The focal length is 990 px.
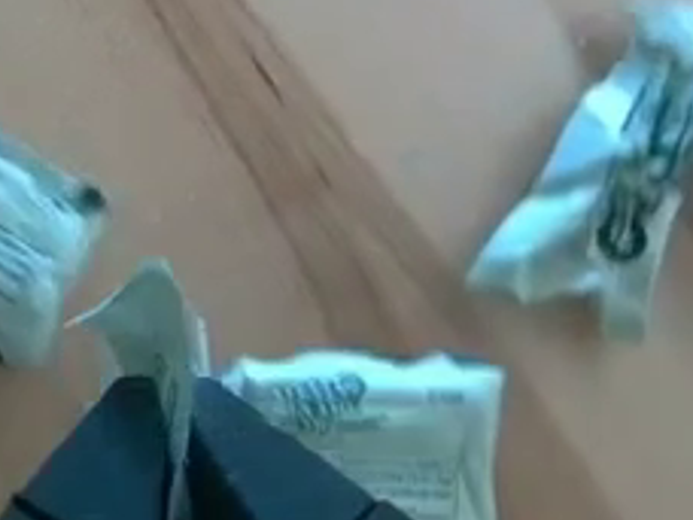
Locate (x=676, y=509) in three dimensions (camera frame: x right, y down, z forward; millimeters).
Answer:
(42, 33, 145)

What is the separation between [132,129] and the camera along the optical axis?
0.437 ft

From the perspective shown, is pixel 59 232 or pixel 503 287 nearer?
pixel 59 232

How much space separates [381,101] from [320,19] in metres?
0.015

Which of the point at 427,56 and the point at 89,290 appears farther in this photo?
the point at 427,56

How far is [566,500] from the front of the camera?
140 millimetres

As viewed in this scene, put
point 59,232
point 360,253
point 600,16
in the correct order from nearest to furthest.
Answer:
1. point 59,232
2. point 360,253
3. point 600,16

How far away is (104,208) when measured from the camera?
128 mm

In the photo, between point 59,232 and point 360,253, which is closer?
point 59,232

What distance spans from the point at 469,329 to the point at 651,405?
2.7 centimetres

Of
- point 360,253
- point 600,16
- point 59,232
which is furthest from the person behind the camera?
point 600,16

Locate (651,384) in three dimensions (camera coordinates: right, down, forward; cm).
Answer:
(4.0, 1.7, 14.8)

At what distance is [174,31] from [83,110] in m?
0.018

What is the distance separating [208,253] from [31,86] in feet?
0.109

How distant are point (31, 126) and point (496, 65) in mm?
68

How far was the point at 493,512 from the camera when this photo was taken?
0.449 feet

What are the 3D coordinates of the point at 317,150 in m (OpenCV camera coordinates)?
(-0.005, -0.015, 0.141)

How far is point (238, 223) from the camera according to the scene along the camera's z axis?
135 millimetres

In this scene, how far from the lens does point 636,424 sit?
0.146 m

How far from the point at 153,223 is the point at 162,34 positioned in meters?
0.028

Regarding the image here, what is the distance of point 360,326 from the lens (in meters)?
0.137

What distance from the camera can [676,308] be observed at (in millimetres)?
151

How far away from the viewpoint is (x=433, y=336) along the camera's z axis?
140 mm
